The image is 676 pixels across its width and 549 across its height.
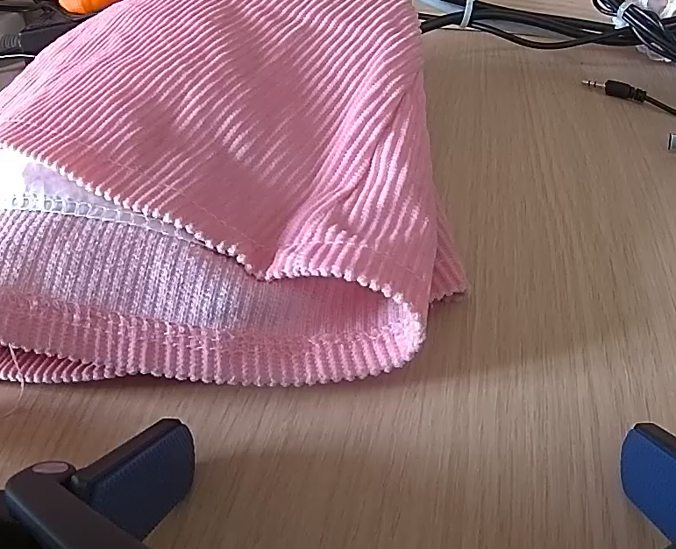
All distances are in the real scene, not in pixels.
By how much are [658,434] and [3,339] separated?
0.156 metres

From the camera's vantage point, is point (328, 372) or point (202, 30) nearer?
point (328, 372)

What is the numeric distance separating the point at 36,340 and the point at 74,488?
7.7 cm

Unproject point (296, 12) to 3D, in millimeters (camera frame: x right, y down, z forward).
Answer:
(-16, -94, 223)

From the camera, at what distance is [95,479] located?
9.5cm

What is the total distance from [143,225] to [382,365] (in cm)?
7.2

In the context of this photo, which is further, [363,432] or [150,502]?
[363,432]

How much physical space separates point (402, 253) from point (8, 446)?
0.393ft

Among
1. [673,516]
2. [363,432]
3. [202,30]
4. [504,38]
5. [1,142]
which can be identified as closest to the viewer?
[673,516]

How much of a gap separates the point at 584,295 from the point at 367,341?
75 mm

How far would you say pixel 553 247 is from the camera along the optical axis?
0.215m

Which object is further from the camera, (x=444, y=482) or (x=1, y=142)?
(x=1, y=142)

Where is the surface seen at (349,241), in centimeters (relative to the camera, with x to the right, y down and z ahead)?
(0.3, -0.8, 16.6)

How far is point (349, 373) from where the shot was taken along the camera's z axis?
0.541 ft

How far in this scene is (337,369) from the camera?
0.542 ft

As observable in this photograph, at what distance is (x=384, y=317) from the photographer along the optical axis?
0.551 feet

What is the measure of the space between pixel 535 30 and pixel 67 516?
361mm

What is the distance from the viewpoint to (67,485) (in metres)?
0.089

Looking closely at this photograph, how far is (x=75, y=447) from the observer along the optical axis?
0.159m

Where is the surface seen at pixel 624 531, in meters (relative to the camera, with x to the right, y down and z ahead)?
(0.064, 0.059, 0.130)

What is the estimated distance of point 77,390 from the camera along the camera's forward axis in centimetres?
17.5

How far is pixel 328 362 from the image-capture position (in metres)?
0.166

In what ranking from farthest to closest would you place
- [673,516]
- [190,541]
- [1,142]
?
[1,142], [190,541], [673,516]
